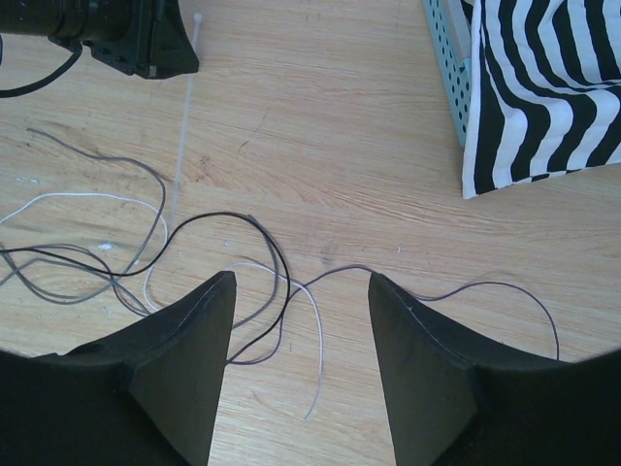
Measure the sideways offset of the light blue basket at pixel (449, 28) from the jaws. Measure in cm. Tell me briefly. Should be 13.0 cm right.
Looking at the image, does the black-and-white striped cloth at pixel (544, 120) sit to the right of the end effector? yep
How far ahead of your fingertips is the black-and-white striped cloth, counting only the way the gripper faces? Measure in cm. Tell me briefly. Close to 19.5 cm.
